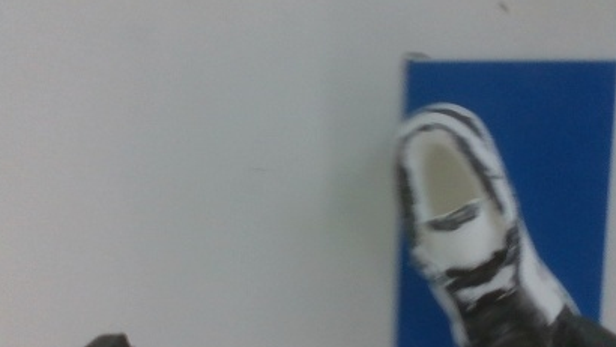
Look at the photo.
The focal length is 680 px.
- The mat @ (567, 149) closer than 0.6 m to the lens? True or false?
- True
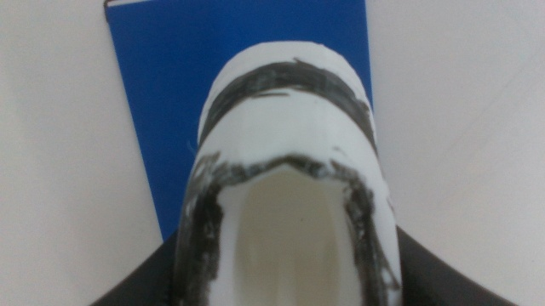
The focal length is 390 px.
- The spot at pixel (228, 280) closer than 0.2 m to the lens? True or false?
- True
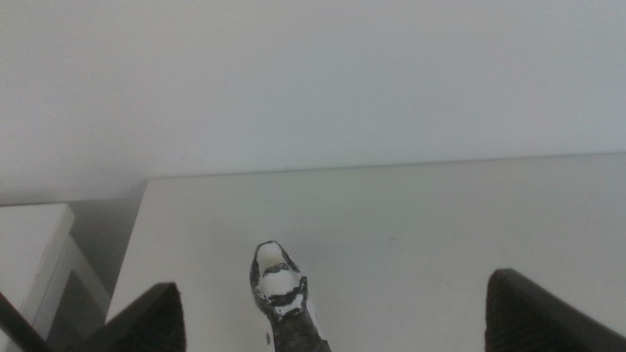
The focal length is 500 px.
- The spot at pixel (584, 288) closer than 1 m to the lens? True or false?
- True
